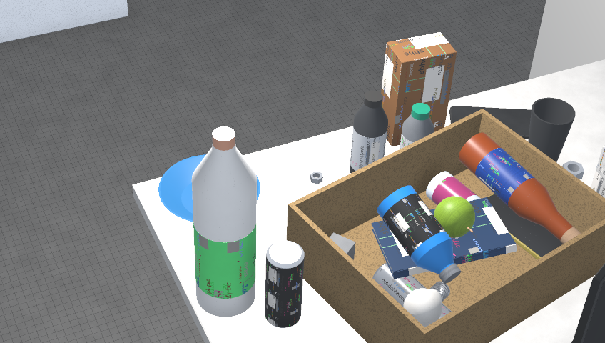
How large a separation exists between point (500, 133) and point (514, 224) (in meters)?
0.167

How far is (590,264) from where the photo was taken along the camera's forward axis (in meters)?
1.624

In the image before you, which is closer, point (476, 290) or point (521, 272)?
point (521, 272)

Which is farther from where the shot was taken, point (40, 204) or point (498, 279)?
point (40, 204)

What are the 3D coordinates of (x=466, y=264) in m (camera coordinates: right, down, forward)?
(0.254, 0.143, 1.662)

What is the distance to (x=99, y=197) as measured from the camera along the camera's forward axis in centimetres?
268.8

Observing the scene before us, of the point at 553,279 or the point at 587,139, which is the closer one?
the point at 553,279

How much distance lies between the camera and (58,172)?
275.1 cm

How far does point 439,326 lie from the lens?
141.7 cm

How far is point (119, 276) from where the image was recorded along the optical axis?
2491 mm

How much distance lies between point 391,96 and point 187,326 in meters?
0.843

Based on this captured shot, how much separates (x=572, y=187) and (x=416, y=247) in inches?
12.03

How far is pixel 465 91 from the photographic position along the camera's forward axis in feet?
10.093

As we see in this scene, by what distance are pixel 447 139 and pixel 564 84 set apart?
404mm

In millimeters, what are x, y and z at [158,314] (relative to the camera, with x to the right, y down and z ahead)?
(-325, 320, 2412)

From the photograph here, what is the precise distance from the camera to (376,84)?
3.083m

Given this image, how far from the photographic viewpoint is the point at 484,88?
3087mm
